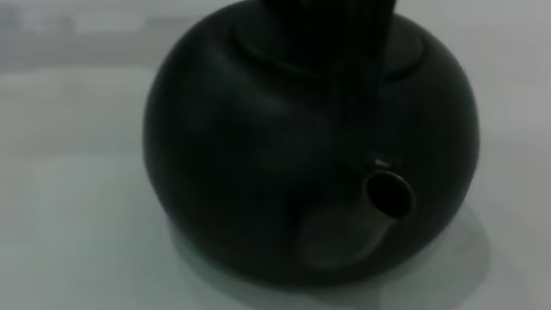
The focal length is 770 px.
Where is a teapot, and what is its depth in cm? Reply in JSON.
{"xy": [311, 140], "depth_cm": 24.7}
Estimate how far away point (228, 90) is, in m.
0.262
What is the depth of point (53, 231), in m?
0.321
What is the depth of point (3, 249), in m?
0.311
